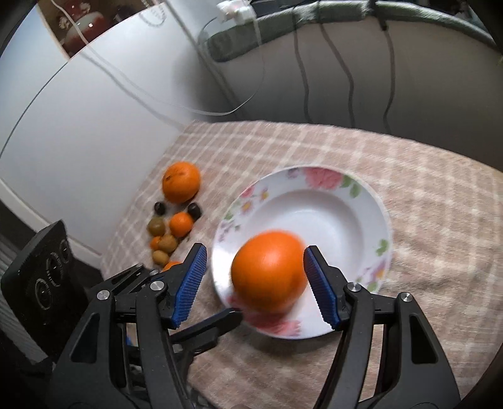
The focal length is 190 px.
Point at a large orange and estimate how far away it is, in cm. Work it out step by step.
Pixel: (182, 176)
Edge pixels: (181, 161), (181, 203)
Apparent size = 203 - 161 = 42 px
Actual size: about 6.9 cm
Depth = focal length * actual size / apparent size = 190 * 6.9 / 42 = 31.2 cm
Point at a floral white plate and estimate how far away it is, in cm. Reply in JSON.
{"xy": [329, 208], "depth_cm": 19.6}
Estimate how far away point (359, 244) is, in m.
0.156
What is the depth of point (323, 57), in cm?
28.5
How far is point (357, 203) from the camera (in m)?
0.172
